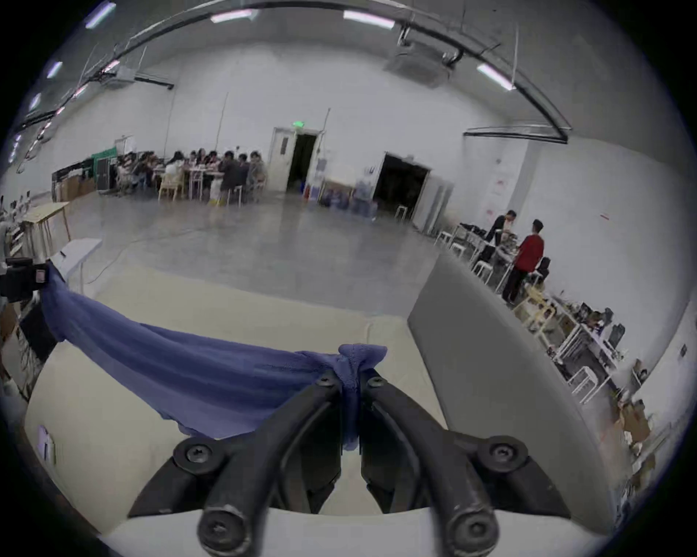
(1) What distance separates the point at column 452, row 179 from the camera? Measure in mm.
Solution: 6095 mm.
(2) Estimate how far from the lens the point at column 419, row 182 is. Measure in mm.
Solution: 6479 mm.
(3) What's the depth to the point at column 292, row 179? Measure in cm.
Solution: 622.9 cm.
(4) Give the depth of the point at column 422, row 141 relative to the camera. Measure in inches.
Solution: 215.6 in.
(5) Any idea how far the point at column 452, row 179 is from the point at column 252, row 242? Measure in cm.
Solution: 660.2 cm.
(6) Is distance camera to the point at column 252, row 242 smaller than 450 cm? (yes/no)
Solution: Yes.
